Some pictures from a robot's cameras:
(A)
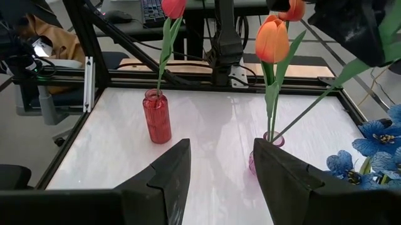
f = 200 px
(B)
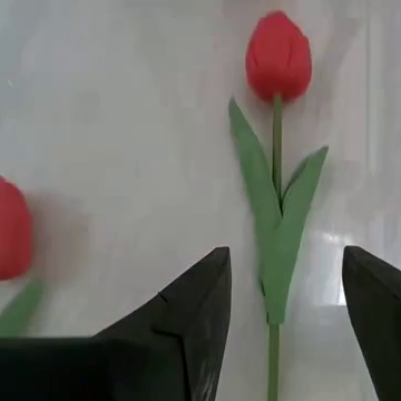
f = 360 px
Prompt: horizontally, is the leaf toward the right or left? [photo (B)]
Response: left

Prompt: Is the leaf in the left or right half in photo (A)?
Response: right

